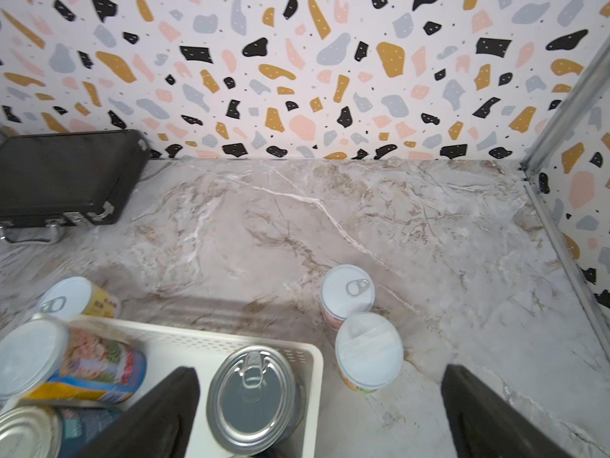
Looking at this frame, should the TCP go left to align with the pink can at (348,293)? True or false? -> False
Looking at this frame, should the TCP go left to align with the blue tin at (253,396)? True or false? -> True
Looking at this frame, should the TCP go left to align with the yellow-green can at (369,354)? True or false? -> False
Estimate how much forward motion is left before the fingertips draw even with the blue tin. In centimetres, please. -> Around 9.6 centimeters
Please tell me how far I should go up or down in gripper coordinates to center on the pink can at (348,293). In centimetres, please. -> 14.1 centimeters down
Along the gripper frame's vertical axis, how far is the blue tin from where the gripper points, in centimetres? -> 15.9 centimeters down
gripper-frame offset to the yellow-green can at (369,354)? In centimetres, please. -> 5.1 centimeters right, 15.5 centimeters down, 13.9 centimeters forward
